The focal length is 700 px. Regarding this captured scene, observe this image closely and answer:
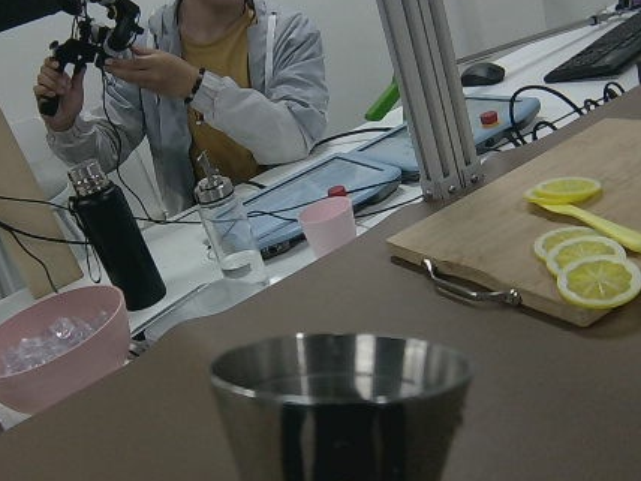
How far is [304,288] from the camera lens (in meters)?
0.694

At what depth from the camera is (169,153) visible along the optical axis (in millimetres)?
1613

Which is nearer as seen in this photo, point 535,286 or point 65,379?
point 535,286

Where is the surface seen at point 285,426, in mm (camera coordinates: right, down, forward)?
(-6, 34, 127)

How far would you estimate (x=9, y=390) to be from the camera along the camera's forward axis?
73.0cm

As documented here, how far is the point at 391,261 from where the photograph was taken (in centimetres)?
69.3

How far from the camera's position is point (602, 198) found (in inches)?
25.35

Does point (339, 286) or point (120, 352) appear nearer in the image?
point (339, 286)

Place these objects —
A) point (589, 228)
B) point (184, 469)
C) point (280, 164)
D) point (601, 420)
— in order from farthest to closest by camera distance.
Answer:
point (280, 164) → point (589, 228) → point (184, 469) → point (601, 420)

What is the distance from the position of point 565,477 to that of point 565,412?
5.4cm

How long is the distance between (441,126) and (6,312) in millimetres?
830

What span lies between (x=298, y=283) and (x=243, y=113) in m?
0.738

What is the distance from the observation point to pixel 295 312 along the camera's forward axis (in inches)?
25.79

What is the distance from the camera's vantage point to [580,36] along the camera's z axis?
167.1 cm

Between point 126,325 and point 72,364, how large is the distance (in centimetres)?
9.5

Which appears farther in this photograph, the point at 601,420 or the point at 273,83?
the point at 273,83

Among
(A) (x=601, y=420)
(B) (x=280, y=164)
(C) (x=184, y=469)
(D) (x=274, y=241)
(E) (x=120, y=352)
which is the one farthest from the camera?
(B) (x=280, y=164)

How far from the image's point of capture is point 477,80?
1553 mm

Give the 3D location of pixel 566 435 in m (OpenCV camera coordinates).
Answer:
(0.148, 0.117, 0.426)

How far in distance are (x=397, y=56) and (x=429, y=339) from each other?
0.314 meters

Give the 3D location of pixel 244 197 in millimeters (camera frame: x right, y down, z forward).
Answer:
(-143, -82, 1308)

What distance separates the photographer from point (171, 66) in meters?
1.304

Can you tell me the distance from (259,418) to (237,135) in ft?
4.286
